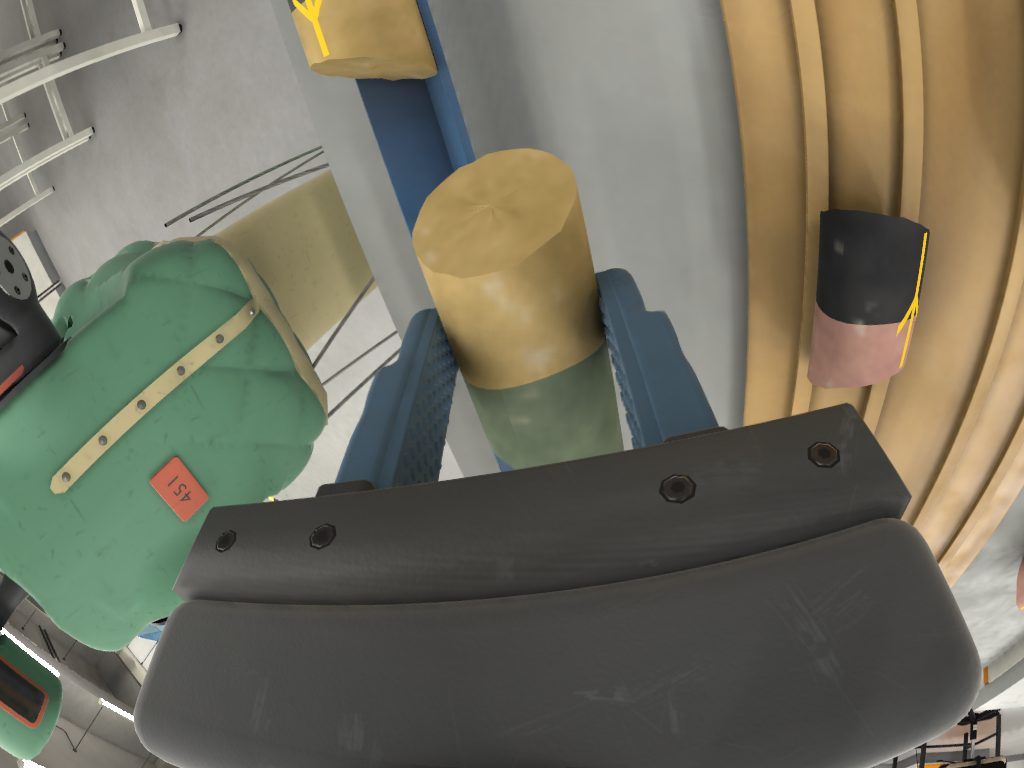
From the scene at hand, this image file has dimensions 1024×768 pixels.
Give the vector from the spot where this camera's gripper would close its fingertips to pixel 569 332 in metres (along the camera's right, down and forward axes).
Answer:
(0.011, 0.008, -0.023)

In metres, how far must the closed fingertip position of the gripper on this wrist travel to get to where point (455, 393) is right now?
0.227

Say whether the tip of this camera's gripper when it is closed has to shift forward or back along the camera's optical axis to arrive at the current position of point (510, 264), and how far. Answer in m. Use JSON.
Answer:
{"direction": "back", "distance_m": 0.037}

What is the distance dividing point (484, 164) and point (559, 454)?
0.092 metres

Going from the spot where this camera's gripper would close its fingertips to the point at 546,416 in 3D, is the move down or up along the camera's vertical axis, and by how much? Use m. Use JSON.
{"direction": "down", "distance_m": 0.031}

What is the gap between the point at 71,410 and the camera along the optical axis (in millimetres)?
326

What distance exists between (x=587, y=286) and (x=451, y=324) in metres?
0.038

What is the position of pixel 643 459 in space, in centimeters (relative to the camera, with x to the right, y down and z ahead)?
(1.8, 1.0, 6.4)

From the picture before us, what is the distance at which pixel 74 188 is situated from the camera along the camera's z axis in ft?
6.720

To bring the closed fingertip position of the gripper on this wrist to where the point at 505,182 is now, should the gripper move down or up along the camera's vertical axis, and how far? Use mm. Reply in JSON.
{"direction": "up", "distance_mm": 35}

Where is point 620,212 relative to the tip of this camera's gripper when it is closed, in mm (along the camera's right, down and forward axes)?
(50, -64, 79)

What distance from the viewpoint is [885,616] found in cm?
3.6

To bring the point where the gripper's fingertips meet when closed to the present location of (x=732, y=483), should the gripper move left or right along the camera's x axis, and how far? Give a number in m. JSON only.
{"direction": "right", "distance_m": 0.024}

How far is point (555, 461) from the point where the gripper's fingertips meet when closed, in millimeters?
47

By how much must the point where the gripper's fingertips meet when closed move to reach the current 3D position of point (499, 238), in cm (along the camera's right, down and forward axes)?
(-0.7, -1.5, -3.2)

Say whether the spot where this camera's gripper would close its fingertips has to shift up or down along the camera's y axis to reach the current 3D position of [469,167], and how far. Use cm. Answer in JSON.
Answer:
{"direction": "up", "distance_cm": 4.5}

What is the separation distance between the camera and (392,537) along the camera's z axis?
2.50 inches

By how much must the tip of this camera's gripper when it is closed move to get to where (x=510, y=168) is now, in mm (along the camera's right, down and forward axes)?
(-4, -42, -18)

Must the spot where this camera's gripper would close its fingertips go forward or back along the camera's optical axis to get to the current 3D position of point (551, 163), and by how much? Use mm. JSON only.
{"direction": "back", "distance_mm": 22}

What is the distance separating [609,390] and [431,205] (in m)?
0.079
